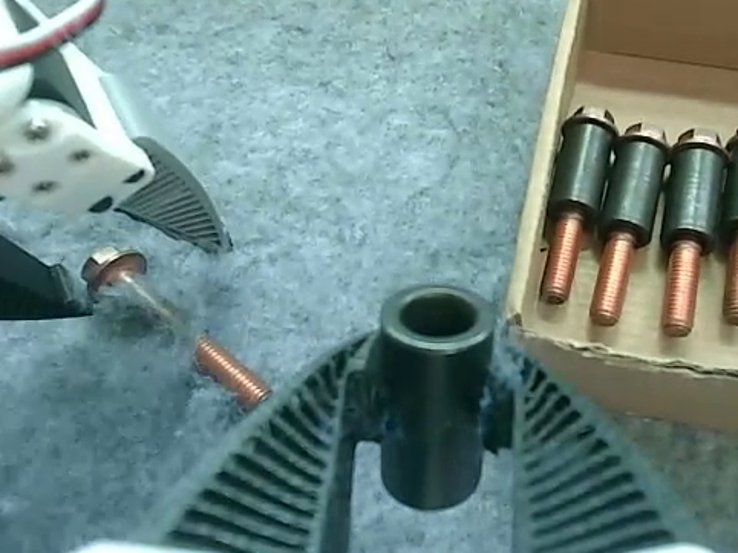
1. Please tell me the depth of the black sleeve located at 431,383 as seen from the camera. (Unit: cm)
That's 11.0 cm.
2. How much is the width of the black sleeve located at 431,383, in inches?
Around 0.7 in across.
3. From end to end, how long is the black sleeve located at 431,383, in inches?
I'd say 1.6 in.
